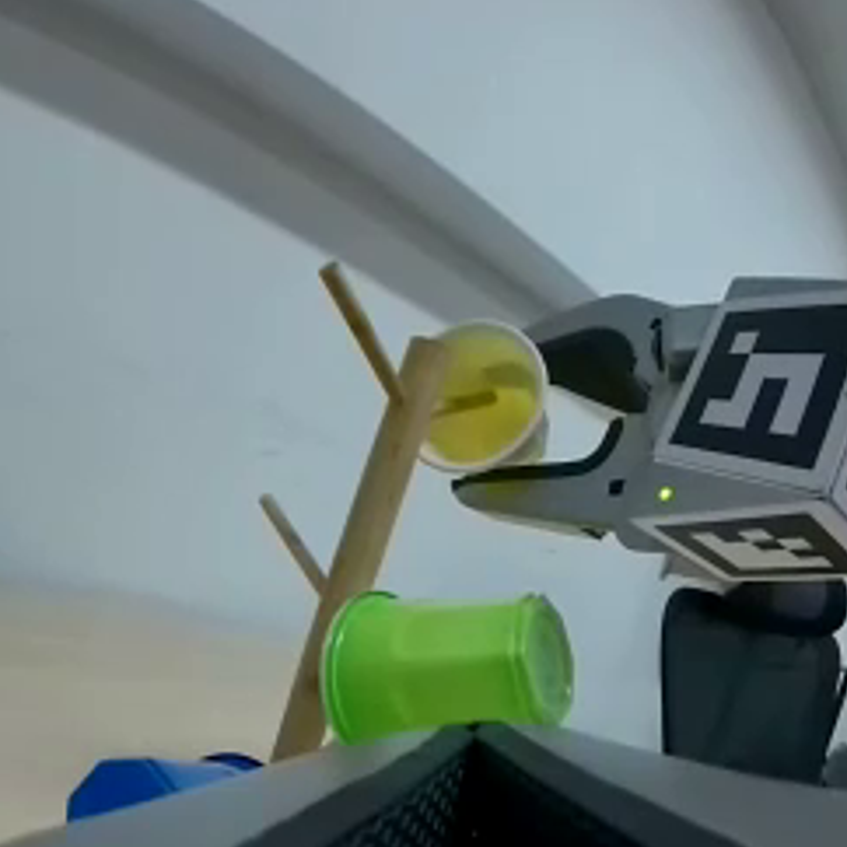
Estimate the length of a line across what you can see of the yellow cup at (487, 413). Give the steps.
Actual size ~ 7.0 cm
Opposite edges: (479, 470), (502, 324)
Apparent size = sqrt((502 - 479)**2 + (470 - 324)**2) = 148 px
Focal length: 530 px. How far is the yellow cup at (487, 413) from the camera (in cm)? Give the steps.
Depth = focal length * actual size / apparent size = 530 * 7.0 / 148 = 25.1 cm
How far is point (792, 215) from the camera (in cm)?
163.5
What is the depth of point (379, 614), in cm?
19.5
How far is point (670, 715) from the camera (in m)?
0.713
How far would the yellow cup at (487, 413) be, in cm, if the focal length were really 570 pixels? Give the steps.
Depth = focal length * actual size / apparent size = 570 * 7.0 / 148 = 27.0 cm
